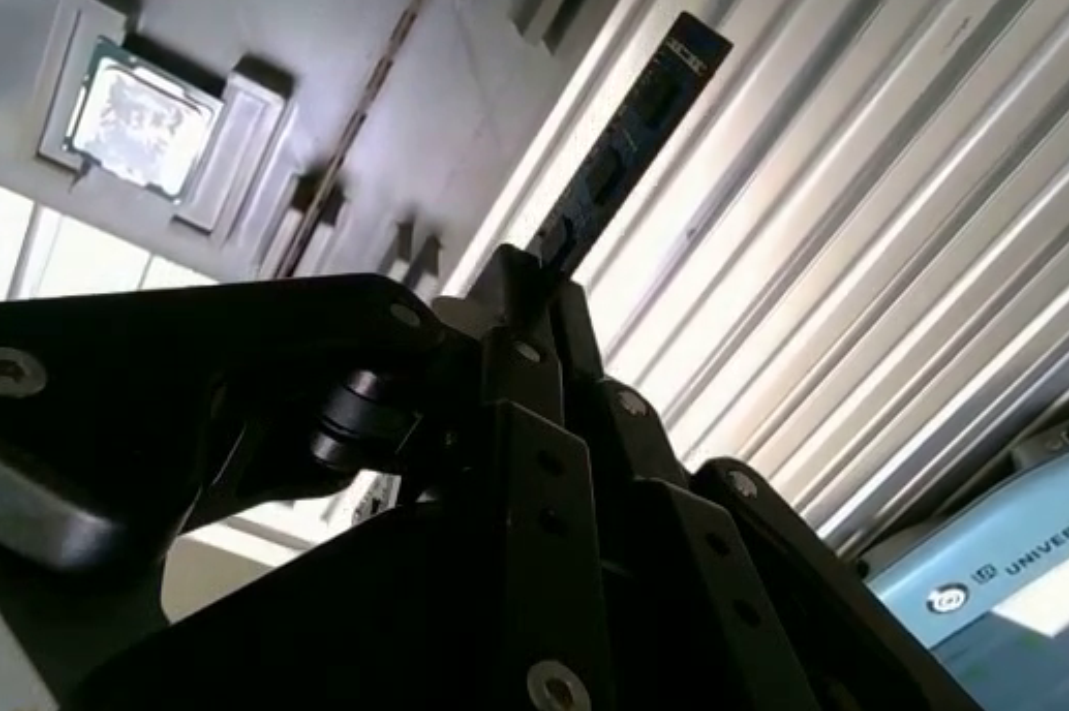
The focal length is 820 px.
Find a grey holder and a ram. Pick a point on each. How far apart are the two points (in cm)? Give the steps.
Grey holder: pixel (249, 145), depth ≈ 24.5 cm
Ram: pixel (633, 145), depth ≈ 13.7 cm
Offset across the image ≈ 10.0 cm
Depth offset = 24.5 - 13.7 = 10.8 cm
Straight-line distance = √(offset across the image² + depth offset²) = √(10.0² + 10.8²) = 14.7 cm
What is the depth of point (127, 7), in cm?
23.1
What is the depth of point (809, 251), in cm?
29.0
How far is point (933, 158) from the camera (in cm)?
27.4
